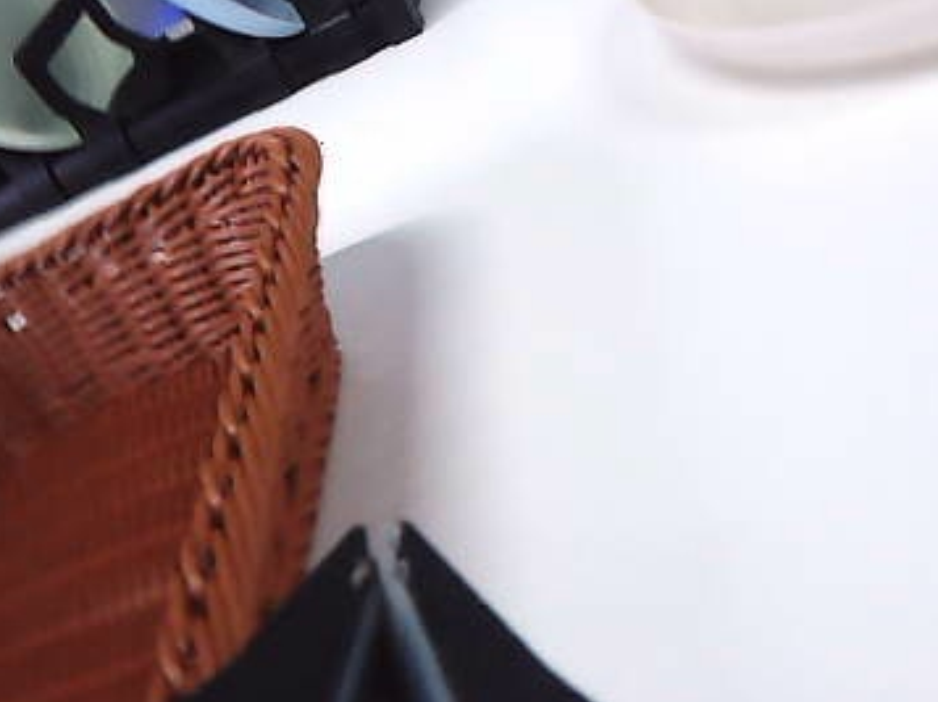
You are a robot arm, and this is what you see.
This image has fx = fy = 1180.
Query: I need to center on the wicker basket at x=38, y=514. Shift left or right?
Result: Left.
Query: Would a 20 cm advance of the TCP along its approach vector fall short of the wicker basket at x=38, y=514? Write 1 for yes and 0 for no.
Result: 1
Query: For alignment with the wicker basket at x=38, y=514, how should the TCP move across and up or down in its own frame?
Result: Left: 11.4 cm, then down: 12.6 cm.
